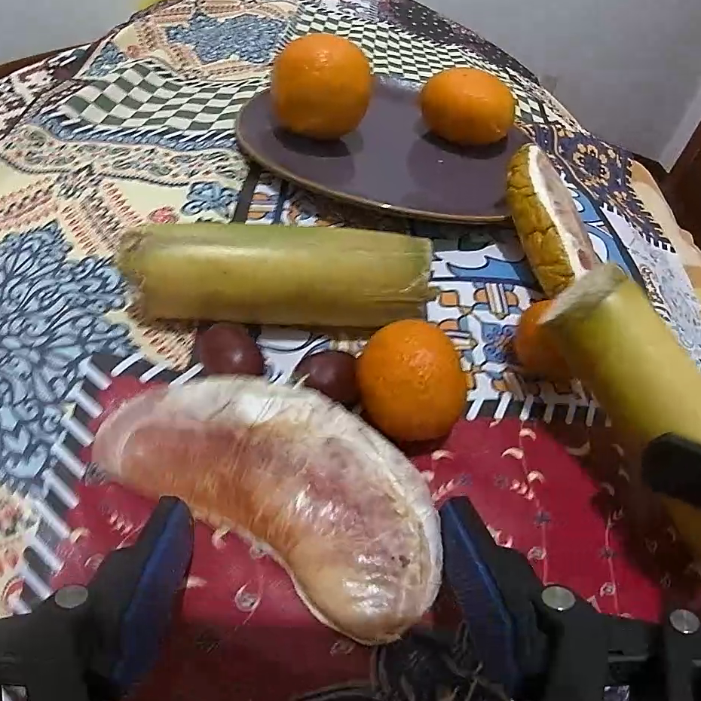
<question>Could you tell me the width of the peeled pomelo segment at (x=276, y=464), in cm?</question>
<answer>4.2</answer>
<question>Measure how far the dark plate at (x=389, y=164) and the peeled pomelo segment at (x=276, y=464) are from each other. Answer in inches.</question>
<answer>7.8</answer>
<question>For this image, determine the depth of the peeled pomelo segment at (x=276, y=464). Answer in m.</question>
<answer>0.119</answer>
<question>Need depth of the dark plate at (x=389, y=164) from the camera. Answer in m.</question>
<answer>0.240</answer>
